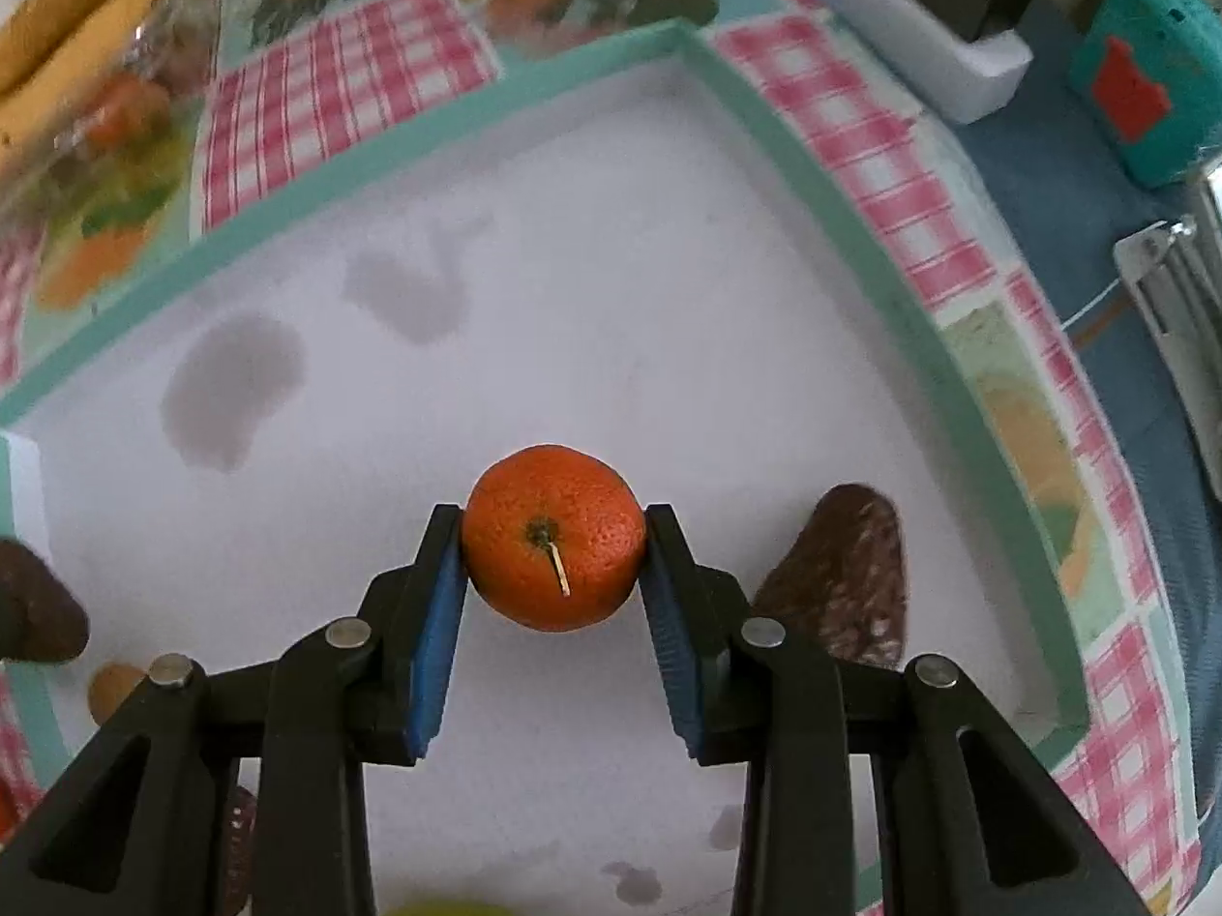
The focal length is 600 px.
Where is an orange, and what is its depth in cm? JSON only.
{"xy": [551, 523], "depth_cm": 10.3}
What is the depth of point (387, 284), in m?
0.164
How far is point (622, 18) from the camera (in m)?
0.186
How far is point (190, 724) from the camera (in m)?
0.053
